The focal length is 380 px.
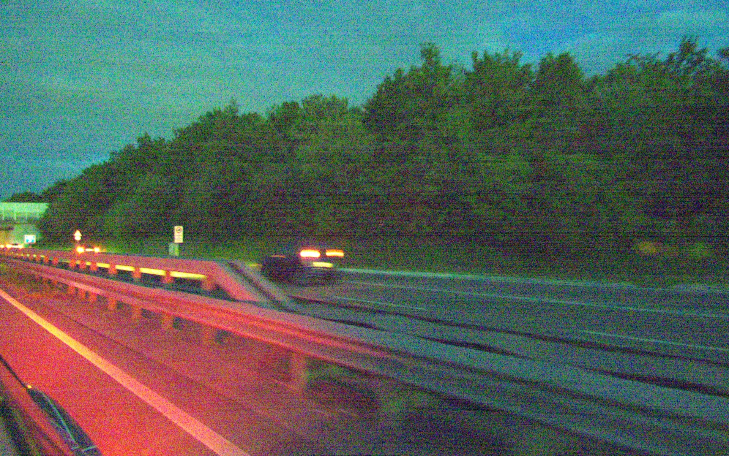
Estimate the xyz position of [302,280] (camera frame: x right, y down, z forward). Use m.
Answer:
(-1.85, 1.72, 12.51)

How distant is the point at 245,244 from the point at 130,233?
27.6m

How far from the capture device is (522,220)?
19.1 metres

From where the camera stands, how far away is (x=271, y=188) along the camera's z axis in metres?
33.4

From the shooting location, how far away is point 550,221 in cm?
1807

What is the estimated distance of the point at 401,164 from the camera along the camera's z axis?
28.6 m

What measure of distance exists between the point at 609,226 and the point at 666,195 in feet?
10.7

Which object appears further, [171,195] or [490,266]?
[171,195]

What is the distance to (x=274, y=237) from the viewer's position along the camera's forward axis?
33.2m

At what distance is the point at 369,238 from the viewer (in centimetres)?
2559

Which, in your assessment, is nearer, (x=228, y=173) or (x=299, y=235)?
(x=299, y=235)

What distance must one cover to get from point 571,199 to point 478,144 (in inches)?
299

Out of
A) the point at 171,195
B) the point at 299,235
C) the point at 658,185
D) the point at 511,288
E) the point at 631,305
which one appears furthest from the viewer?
the point at 171,195

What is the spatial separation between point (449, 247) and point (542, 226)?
525 cm

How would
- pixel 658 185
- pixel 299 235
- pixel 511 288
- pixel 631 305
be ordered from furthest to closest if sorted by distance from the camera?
pixel 299 235
pixel 658 185
pixel 511 288
pixel 631 305

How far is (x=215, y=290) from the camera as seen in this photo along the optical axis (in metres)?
11.6

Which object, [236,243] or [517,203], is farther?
[236,243]

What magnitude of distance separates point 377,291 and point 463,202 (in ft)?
35.2

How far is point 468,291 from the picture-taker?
12123mm

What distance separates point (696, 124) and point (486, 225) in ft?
32.7

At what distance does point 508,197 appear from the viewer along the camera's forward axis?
1978 centimetres

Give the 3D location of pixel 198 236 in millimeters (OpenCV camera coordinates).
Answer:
(-17777, 1037, 41970)

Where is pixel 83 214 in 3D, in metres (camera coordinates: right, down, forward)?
(-46.71, -2.01, 64.22)
